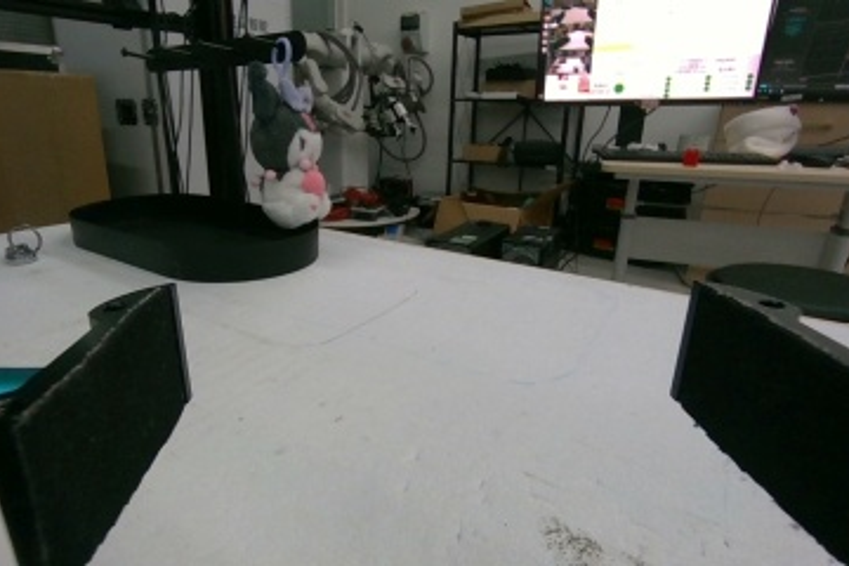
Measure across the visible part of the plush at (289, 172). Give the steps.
Physical size ≈ 11.9 cm
Endpoints: (280, 92), (296, 225)
Apparent size = √((296 - 280)² + (225 - 92)²) = 134 px
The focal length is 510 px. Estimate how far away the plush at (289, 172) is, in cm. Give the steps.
Depth = focal length × physical size / apparent size = 510 × 11.9 / 134 = 45.3 cm
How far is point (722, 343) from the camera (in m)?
0.078
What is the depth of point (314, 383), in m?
0.264
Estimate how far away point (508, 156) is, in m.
3.089
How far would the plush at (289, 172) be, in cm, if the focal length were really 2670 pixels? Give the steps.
Depth = focal length × physical size / apparent size = 2670 × 11.9 / 134 = 237.1 cm
